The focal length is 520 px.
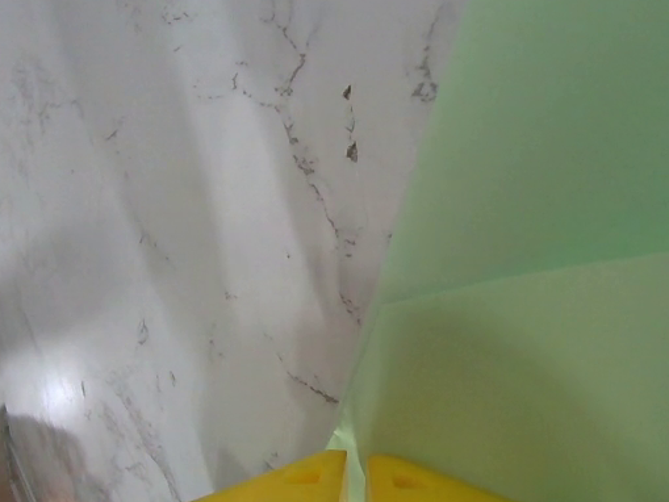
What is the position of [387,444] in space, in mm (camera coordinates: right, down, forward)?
(10, 35, 91)

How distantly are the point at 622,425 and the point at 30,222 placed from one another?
347 millimetres

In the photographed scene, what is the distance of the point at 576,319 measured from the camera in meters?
0.065

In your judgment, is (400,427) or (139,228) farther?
(139,228)

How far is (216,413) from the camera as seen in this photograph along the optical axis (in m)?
0.149

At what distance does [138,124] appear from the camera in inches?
6.53

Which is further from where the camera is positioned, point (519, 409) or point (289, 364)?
point (289, 364)

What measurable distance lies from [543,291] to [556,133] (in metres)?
0.020

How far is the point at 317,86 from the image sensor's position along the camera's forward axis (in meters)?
0.096

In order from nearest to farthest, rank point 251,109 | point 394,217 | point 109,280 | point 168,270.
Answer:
point 394,217, point 251,109, point 168,270, point 109,280

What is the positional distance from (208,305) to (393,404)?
7.1 centimetres

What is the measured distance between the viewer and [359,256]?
9.2 centimetres

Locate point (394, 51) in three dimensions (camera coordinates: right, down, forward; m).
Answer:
(0.009, -0.031, 0.081)

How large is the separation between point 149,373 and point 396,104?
149mm

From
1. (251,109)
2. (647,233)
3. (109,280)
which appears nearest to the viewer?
(647,233)

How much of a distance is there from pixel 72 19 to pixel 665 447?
0.750 ft

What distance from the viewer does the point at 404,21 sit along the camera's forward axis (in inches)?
3.09

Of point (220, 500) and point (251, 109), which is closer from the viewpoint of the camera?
point (220, 500)

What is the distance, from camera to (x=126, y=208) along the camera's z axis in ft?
0.604

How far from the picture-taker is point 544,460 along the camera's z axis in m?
0.069

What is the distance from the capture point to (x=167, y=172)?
153mm

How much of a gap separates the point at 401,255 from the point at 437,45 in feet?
0.104

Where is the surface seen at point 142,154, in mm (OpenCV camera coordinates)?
(-60, -30, 166)
